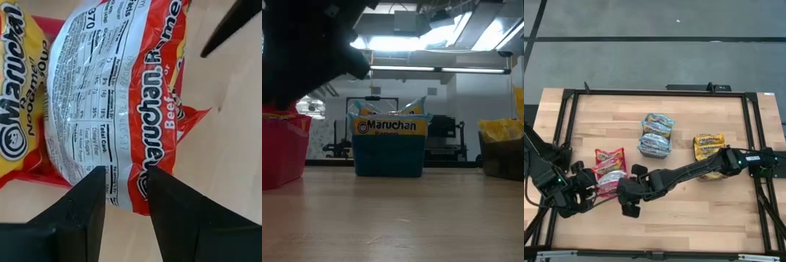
What left/right and up/down correction puts the red packet at 115,95 dead ahead of the jaws?
Answer: 0.4 centimetres to the left; 3.5 centimetres up
Question for the scene: gripper goes 2 centimetres ahead in its facing direction — is the red packet at 115,95 still beyond it?
Answer: No
